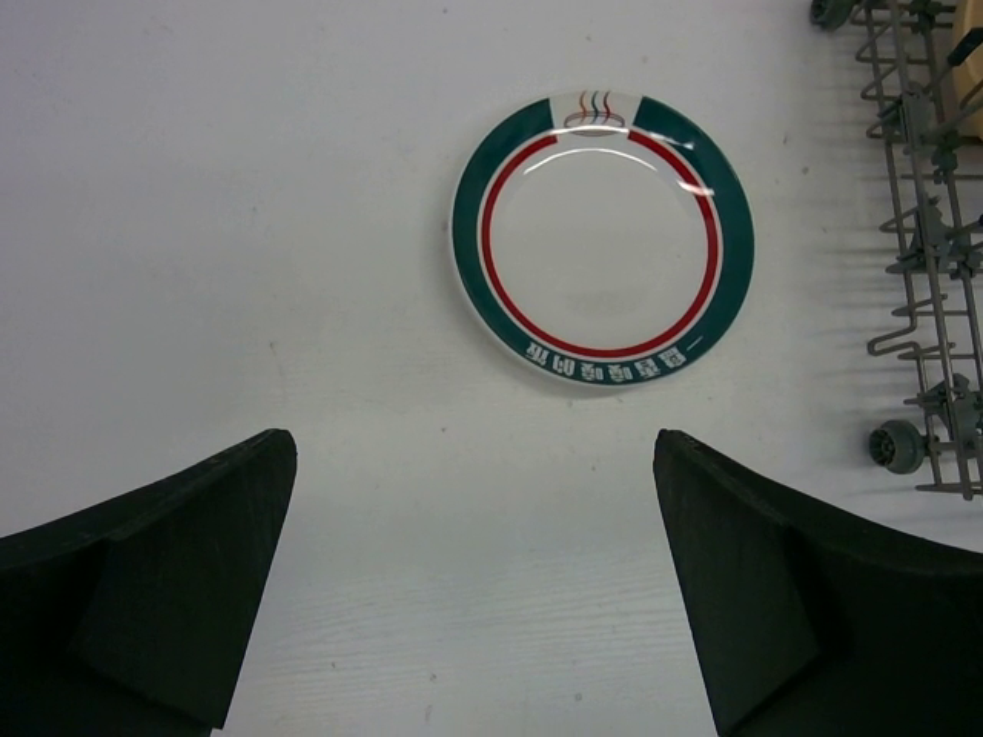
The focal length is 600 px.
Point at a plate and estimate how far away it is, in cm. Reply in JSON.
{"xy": [602, 231], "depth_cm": 40.3}
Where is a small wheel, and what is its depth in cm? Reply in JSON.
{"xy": [896, 446], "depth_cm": 37.9}
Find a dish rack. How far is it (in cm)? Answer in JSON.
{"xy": [919, 118], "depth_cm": 36.2}
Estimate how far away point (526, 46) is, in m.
0.425
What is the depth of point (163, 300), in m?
0.380
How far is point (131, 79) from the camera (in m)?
0.395
